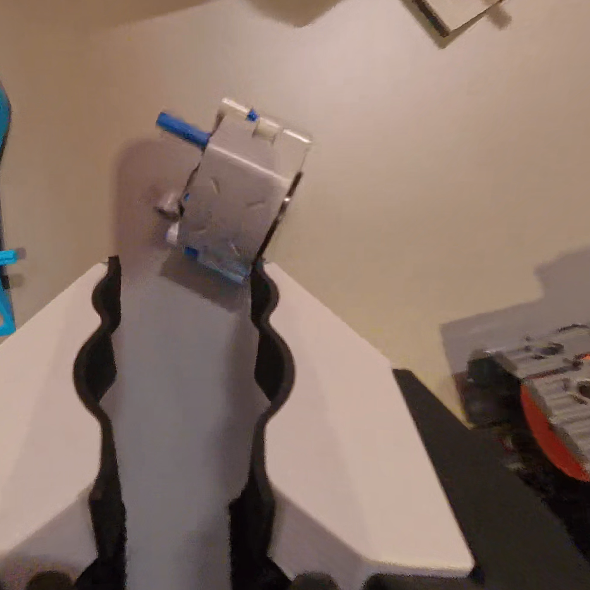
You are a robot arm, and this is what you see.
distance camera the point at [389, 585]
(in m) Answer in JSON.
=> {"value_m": 0.063}
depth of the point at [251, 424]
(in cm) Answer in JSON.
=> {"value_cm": 17.1}
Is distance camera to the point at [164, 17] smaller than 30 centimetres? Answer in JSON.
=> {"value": true}
